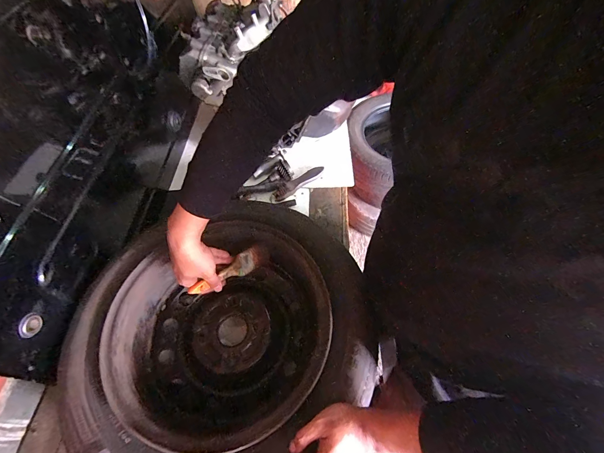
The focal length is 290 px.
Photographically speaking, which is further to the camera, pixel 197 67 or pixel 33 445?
pixel 197 67

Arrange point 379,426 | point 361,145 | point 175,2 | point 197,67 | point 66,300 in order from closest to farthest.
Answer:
point 379,426, point 66,300, point 197,67, point 175,2, point 361,145

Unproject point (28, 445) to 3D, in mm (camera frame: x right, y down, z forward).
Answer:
(-521, 418, 563)

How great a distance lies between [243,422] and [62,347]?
342 mm

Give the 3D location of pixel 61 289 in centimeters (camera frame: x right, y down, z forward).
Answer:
(-42.3, 11.0, 51.8)

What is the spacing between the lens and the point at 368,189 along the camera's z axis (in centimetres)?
125.8

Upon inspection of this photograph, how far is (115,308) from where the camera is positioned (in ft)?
1.679

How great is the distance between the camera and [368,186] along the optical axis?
1.244 metres

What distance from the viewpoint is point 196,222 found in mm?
423

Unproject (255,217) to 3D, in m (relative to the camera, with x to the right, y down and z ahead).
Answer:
(-0.100, -0.019, 0.628)

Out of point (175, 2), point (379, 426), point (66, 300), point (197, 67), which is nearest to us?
point (379, 426)

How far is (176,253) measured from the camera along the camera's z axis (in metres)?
0.440

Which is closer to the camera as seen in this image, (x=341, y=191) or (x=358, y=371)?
(x=358, y=371)

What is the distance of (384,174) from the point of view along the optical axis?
3.705ft

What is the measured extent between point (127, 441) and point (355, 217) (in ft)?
3.998

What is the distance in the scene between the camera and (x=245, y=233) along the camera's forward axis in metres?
0.614

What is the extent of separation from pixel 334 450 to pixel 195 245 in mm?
335

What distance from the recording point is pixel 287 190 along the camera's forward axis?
863 millimetres

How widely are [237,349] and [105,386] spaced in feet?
0.711

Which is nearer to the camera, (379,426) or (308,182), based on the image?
(379,426)

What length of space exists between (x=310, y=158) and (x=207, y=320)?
53.7 cm

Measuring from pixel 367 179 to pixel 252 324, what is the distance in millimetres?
816

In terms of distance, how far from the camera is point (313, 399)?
1.471ft
